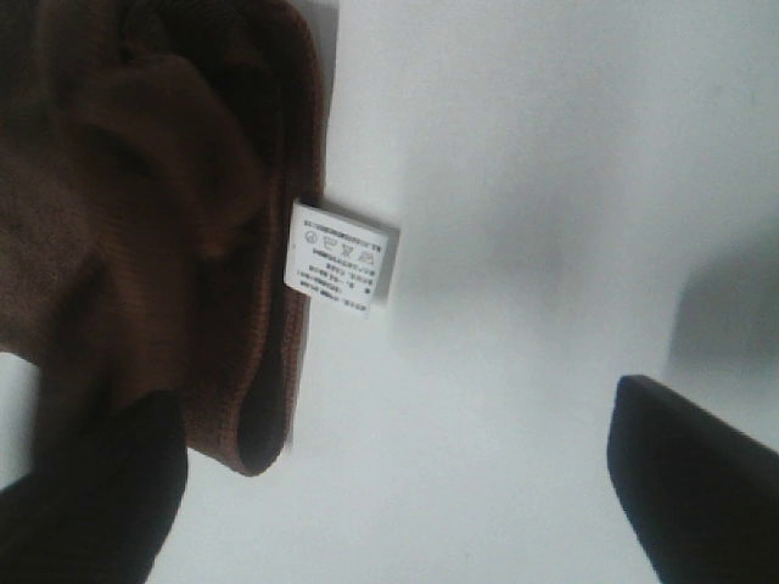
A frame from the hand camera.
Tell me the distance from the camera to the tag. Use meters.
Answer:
Somewhere near 0.167 m.
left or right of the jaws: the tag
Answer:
Left, judging by the image.
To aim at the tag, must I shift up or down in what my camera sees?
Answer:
Up, as the camera sees it.
